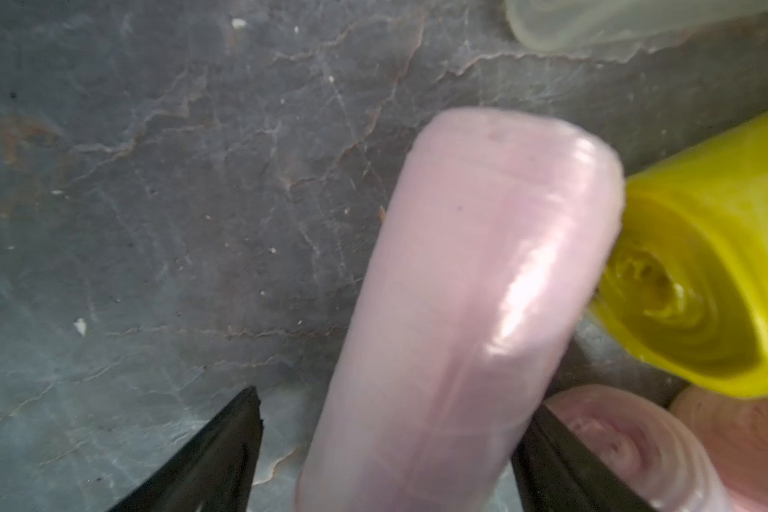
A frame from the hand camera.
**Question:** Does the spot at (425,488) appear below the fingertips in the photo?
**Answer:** Yes.

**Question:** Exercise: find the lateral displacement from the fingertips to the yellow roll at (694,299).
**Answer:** Something like 7.0 centimetres right.

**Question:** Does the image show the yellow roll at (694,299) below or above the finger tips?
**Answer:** In the image, the yellow roll at (694,299) is above the finger tips.

